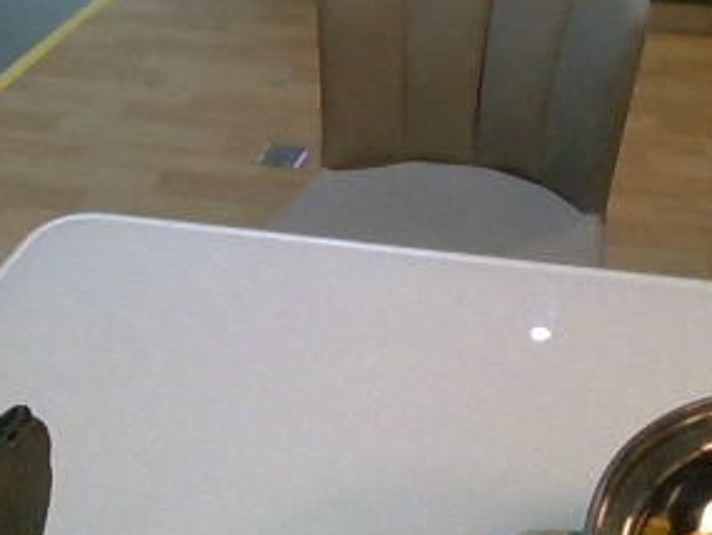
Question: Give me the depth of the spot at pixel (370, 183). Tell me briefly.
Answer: It's about 155.1 cm away.

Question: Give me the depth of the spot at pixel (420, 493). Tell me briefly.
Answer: It's about 58.9 cm away.

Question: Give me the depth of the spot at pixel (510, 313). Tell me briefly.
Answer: It's about 74.7 cm away.

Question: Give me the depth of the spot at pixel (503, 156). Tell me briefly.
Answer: It's about 152.8 cm away.

